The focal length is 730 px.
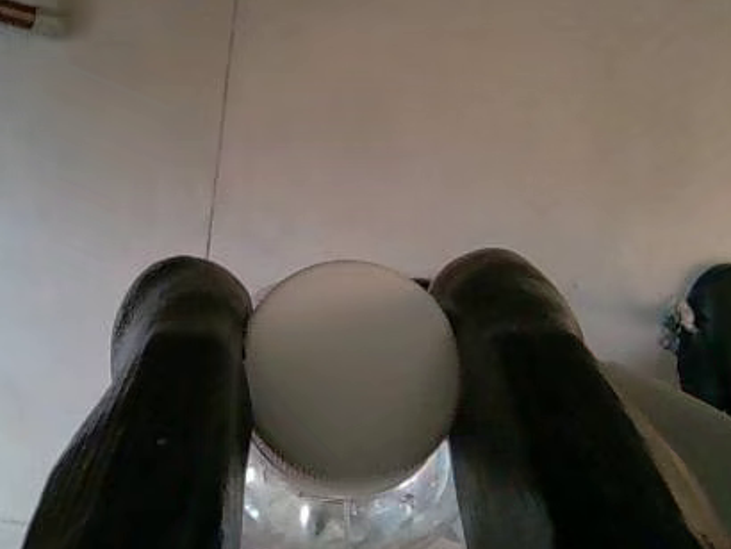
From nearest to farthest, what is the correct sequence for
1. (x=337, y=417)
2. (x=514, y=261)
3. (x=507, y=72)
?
(x=337, y=417)
(x=514, y=261)
(x=507, y=72)

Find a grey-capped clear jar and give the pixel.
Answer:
(353,407)

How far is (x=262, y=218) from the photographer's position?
0.68m

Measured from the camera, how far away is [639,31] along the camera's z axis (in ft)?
2.12

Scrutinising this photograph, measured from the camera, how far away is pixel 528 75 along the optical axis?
0.65m

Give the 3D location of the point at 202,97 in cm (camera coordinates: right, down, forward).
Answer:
(-15.1, -16.5, 66.6)

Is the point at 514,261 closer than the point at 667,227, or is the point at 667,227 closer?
the point at 514,261

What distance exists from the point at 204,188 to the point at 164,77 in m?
0.11

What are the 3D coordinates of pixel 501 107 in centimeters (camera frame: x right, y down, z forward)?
(11.9, -14.7, 65.4)

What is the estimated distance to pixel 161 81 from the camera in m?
0.67

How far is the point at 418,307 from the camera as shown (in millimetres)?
92

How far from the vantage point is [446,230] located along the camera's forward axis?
0.67 metres

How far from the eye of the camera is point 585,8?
644 millimetres

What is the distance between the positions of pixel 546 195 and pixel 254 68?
286 mm

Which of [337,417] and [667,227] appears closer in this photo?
[337,417]

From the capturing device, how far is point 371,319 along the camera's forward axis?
89 mm

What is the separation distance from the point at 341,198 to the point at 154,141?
186mm

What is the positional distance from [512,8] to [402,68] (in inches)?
4.20
